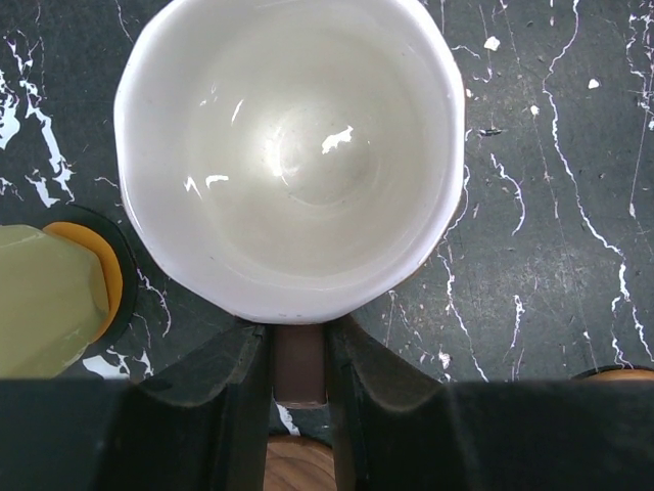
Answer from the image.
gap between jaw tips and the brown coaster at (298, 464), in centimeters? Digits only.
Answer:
13.5
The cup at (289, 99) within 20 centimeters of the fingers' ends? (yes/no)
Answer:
yes
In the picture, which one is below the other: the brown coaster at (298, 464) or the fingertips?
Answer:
the brown coaster at (298, 464)
